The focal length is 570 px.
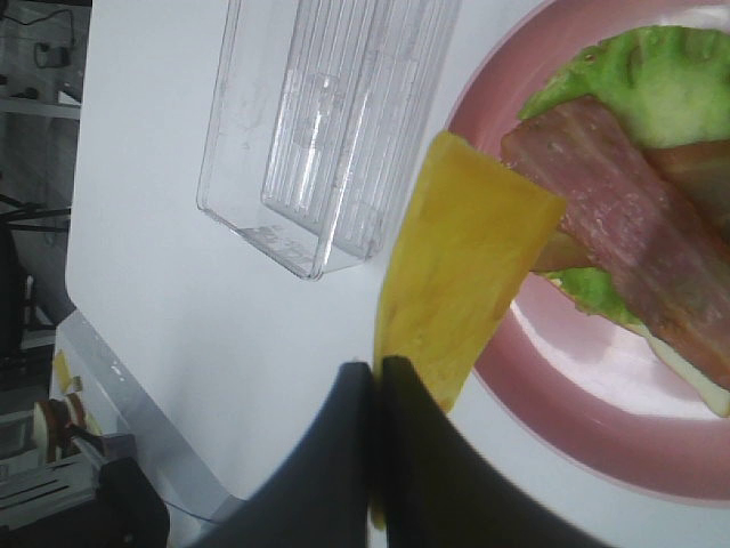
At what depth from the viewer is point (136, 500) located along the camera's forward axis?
0.56 meters

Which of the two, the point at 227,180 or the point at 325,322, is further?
the point at 227,180

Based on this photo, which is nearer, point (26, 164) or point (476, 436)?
point (476, 436)

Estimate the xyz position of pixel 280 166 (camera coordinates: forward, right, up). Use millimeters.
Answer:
(417, -62, 63)

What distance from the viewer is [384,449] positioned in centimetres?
10.1

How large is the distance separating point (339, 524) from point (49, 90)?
3147mm

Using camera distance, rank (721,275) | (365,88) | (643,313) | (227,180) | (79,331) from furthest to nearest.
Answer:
(79,331) → (227,180) → (365,88) → (643,313) → (721,275)

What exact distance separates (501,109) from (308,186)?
0.530 ft

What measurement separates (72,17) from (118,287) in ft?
7.78

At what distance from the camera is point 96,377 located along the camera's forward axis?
4.174ft

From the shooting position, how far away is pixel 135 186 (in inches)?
22.56

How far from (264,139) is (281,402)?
197 mm

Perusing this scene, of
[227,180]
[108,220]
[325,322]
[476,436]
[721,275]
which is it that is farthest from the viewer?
[108,220]

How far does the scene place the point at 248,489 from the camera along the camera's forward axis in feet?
1.52

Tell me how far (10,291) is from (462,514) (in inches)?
82.68

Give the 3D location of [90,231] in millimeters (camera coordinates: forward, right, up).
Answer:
(652, -311, 25)

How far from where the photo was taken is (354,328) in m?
0.37

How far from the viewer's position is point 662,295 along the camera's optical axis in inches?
8.48

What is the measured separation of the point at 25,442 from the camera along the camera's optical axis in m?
1.54

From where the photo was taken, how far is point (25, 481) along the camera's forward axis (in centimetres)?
111.6

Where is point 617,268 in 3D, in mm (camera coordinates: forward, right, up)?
(227, 100, -6)

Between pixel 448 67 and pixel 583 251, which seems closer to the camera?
pixel 583 251

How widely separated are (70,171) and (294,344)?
2.58m
